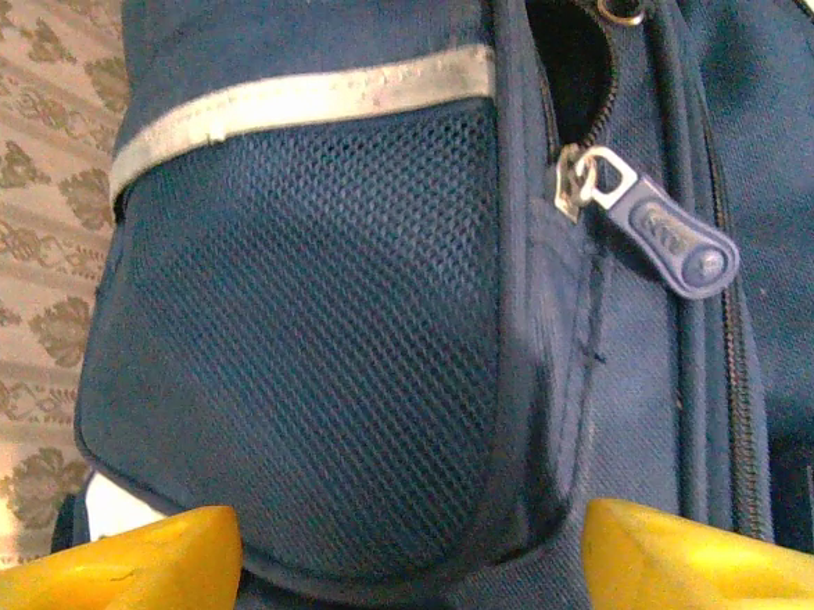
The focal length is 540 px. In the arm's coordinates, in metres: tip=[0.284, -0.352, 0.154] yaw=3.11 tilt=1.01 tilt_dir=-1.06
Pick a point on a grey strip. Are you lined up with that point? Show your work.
Grey strip: at (298, 97)
Going straight down, the gripper lands at: (472, 530)
Offset right in the picture ≈ -0.007 m
Offset up in the picture ≈ 0.083 m
Picture right, in the arm's axes = (cos(yaw), sin(yaw)) = (cos(3.11), sin(3.11)) = (-1.000, 0.032)
Picture up, in the arm's axes = (-sin(yaw), cos(yaw)) = (-0.032, -1.000)
Move = offset right × picture right + offset up × picture up = -0.007 × (-1.000, 0.032) + 0.083 × (-0.032, -1.000) = (0.004, -0.083) m
Goal = tip + move = (0.284, -0.352) + (0.004, -0.083) = (0.288, -0.435) m
Length of the move = √(0.004² + (-0.083)²) = 0.083 m
Lined up (within 0.02 m)? 0.083 ≥ 0.02, so no
